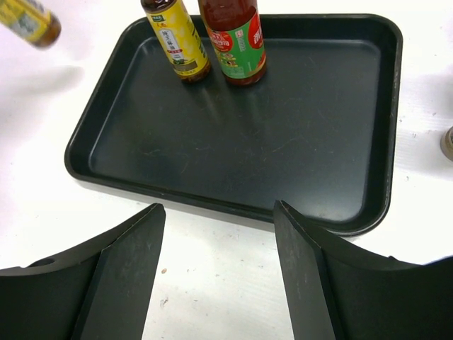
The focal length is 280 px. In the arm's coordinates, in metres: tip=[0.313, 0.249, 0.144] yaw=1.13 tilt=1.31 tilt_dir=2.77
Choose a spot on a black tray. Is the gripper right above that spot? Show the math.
Black tray: pixel (304, 137)
Going straight down, the gripper lands at: (255, 247)
Gap right in the picture ≈ 0.057 m
Gap up in the picture ≈ 0.106 m
Picture right, in the arm's axes = (cos(yaw), sin(yaw)) = (cos(1.13), sin(1.13)) = (0.427, 0.904)
Picture up, in the arm's axes = (-sin(yaw), cos(yaw)) = (-0.904, 0.427)
Move = gap right × picture right + gap up × picture up = 0.057 × (0.427, 0.904) + 0.106 × (-0.904, 0.427) = (-0.071, 0.097) m
New position = tip + move = (0.313, 0.249) + (-0.071, 0.097) = (0.242, 0.346) m
Distance to move = √((-0.071)² + 0.097²) = 0.120 m
Lined up (within 0.02 m)? 0.120 ≥ 0.02, so no
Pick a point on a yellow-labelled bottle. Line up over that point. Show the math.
Yellow-labelled bottle: pixel (168, 18)
Going straight down, the gripper lands at: (255, 247)
Gap right in the picture ≈ -0.056 m
Gap up in the picture ≈ 0.198 m
Picture right, in the arm's axes = (cos(yaw), sin(yaw)) = (cos(1.13), sin(1.13)) = (0.427, 0.904)
Picture up, in the arm's axes = (-sin(yaw), cos(yaw)) = (-0.904, 0.427)
Move = gap right × picture right + gap up × picture up = -0.056 × (0.427, 0.904) + 0.198 × (-0.904, 0.427) = (-0.203, 0.034) m
New position = tip + move = (0.313, 0.249) + (-0.203, 0.034) = (0.110, 0.283) m
Distance to move = √((-0.203)² + 0.034²) = 0.206 m
Lined up to begin with (within 0.02 m)? 0.206 ≥ 0.02, so no
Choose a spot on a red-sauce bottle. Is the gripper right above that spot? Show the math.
Red-sauce bottle: pixel (231, 20)
Going straight down, the gripper lands at: (255, 247)
Gap right in the picture ≈ 0.005 m, after correcting for the viewing angle (in raw pixels, the point is left of the landing spot)
Gap up in the picture ≈ 0.178 m
Picture right, in the arm's axes = (cos(yaw), sin(yaw)) = (cos(1.13), sin(1.13)) = (0.427, 0.904)
Picture up, in the arm's axes = (-sin(yaw), cos(yaw)) = (-0.904, 0.427)
Move = gap right × picture right + gap up × picture up = 0.005 × (0.427, 0.904) + 0.178 × (-0.904, 0.427) = (-0.159, 0.081) m
New position = tip + move = (0.313, 0.249) + (-0.159, 0.081) = (0.154, 0.330) m
Distance to move = √((-0.159)² + 0.081²) = 0.178 m
Lined up (within 0.02 m)? 0.178 ≥ 0.02, so no
